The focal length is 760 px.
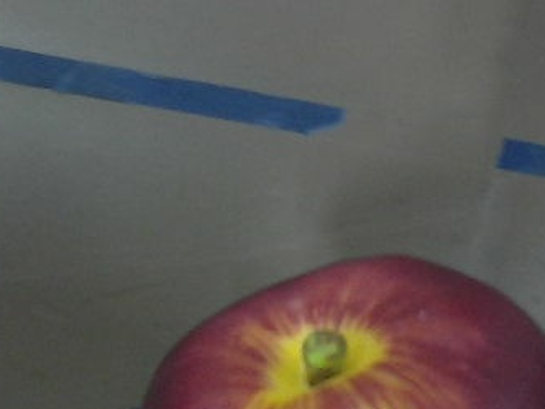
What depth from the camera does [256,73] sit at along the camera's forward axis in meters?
0.226

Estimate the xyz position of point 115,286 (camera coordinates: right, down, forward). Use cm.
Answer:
(-4.7, 2.5, 23.3)

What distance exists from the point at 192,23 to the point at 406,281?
12.0 cm

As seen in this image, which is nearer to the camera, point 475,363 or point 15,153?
point 475,363

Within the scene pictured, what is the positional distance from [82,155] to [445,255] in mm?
115

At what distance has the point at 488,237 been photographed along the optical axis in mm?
238

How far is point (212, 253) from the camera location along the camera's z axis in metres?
0.234

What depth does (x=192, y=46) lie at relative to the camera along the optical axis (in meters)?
0.224

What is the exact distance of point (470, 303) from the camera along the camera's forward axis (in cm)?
13.1

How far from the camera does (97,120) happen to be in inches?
8.89

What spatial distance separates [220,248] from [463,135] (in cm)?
8.2

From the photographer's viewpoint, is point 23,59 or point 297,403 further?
point 23,59

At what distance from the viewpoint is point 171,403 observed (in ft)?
0.424

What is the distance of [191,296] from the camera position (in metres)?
0.235

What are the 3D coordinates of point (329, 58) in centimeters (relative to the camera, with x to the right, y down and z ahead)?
(1.7, -4.4, 22.7)

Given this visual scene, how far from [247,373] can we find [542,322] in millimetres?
150

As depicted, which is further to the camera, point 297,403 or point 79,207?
point 79,207

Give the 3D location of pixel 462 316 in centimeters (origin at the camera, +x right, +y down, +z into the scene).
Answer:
(3.2, 1.9, 12.8)

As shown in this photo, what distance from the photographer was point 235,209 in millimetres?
232

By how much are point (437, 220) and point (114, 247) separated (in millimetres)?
99

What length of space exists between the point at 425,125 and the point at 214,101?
0.214 feet
